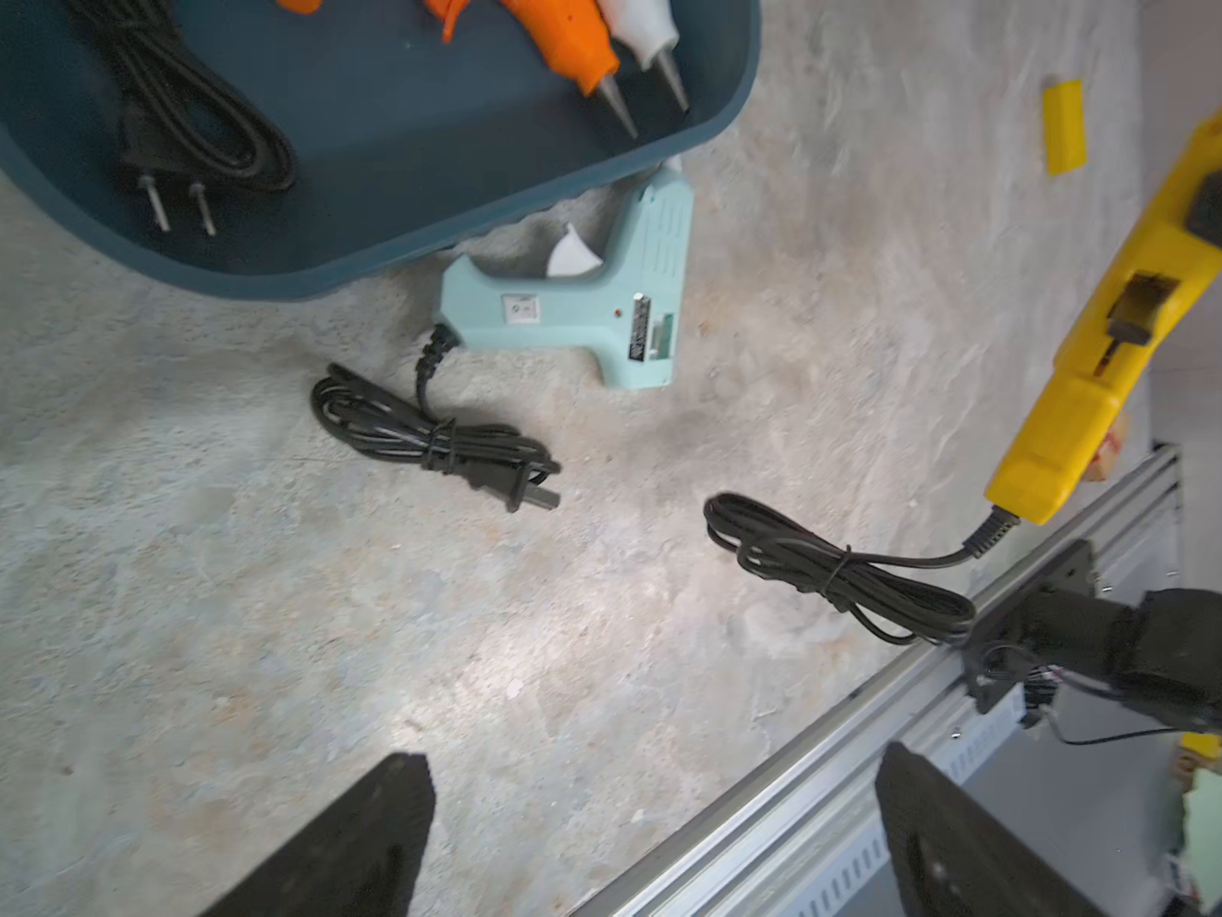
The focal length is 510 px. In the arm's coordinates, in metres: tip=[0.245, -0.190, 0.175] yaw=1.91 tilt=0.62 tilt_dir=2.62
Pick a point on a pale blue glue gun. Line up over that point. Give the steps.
Pale blue glue gun: at (610, 310)
Spot straight below the gripper: (492, 571)
Gap right in the picture ≈ 0.049 m
Gap up in the picture ≈ 0.110 m
Picture right, in the arm's axes = (cos(yaw), sin(yaw)) = (cos(1.91), sin(1.91)) = (-0.333, 0.943)
Picture up, in the arm's axes = (-sin(yaw), cos(yaw)) = (-0.943, -0.333)
Move = gap right · picture right + gap up · picture up = 0.049 · (-0.333, 0.943) + 0.110 · (-0.943, -0.333) = (-0.120, 0.010) m
New position = tip + move = (0.245, -0.190) + (-0.120, 0.010) = (0.125, -0.180) m
Length of the move = √((-0.120)² + 0.010²) = 0.120 m
Lined up before the move (within 0.02 m)? 0.120 ≥ 0.02, so no
